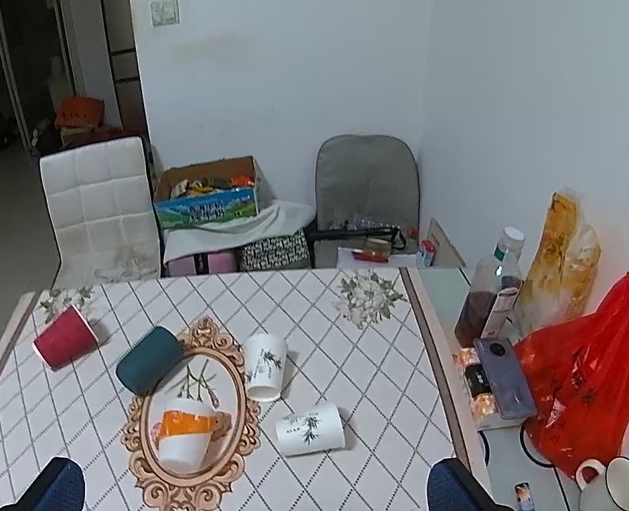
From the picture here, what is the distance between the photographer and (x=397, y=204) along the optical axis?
158.6 centimetres

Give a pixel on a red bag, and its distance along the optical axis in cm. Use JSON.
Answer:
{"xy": [587, 370], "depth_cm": 51.3}

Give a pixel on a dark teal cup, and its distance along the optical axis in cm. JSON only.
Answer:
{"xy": [149, 360], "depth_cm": 61.1}

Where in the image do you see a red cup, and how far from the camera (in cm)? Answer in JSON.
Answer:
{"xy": [65, 338], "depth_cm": 63.3}

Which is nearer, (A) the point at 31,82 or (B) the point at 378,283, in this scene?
(B) the point at 378,283

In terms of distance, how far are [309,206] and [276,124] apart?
33.9cm

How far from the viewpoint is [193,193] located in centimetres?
143.3

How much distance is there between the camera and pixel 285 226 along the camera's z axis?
4.750 ft

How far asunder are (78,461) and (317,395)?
0.402m

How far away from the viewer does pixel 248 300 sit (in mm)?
820

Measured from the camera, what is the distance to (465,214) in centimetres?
124.2

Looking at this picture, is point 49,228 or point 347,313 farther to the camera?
point 49,228

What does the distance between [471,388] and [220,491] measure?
0.430 meters

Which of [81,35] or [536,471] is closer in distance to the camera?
[536,471]

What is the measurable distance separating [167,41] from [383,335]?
118.8 centimetres

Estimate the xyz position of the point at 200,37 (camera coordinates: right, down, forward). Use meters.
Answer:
(-0.351, -0.771, 1.249)

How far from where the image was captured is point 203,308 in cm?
79.5

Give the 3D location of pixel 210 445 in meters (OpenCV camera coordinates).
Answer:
(-0.152, 0.280, 0.553)

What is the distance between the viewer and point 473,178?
1.157 meters

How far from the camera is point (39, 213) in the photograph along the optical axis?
2646 millimetres

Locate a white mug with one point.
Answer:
(609, 492)
